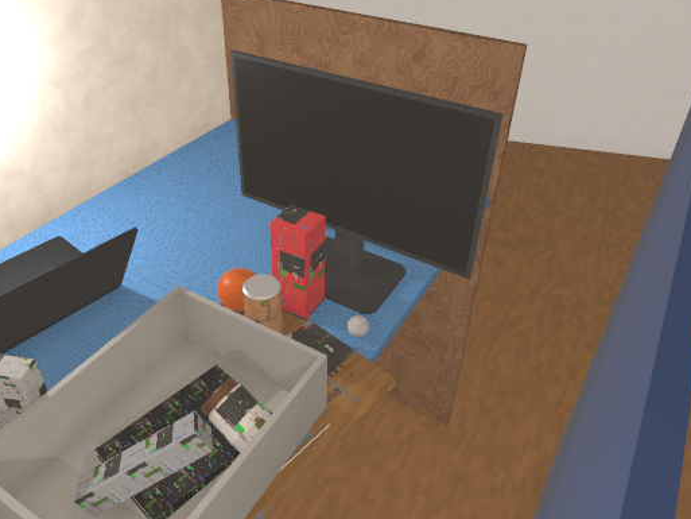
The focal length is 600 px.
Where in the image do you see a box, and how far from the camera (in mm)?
[299,259], 1050 mm

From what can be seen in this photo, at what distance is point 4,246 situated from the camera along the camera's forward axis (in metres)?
1.280

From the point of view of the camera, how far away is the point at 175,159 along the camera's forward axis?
1.605 metres

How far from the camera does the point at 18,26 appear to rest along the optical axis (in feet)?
3.679

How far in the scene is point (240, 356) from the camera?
3.347 feet

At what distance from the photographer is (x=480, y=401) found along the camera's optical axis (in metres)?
2.150

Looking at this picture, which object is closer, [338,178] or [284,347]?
[284,347]

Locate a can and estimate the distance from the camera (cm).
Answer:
(263, 301), 100.6 cm

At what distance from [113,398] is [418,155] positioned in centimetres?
63.4

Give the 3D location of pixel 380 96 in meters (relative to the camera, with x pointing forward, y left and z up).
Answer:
(0.969, -0.057, 0.269)

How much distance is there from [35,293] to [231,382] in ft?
1.158

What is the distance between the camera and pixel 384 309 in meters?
1.173

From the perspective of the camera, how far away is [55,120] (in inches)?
50.19

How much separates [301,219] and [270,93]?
0.812ft

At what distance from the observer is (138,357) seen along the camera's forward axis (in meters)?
0.976

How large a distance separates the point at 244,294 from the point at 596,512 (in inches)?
28.69

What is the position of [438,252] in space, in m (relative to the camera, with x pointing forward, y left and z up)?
(1.086, -0.167, 0.013)

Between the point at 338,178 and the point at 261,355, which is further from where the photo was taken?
the point at 338,178

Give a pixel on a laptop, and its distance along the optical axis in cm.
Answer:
(10,309), 92.0 cm
